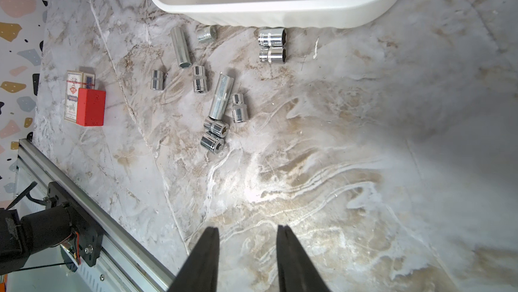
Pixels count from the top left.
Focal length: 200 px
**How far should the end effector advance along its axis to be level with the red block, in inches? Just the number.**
10.0

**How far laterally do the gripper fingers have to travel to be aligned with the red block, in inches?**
10.6 left

